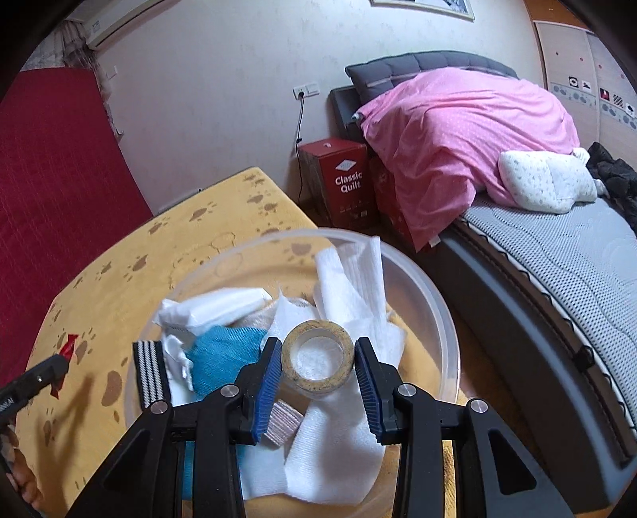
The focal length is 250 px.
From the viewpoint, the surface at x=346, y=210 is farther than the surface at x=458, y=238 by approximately 58 cm.
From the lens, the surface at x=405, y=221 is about 112 cm away.
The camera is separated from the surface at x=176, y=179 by 148 cm.
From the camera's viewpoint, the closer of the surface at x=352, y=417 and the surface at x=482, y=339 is the surface at x=352, y=417.
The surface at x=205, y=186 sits 159 cm from the camera.
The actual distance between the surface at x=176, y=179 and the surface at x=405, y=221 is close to 158 cm.
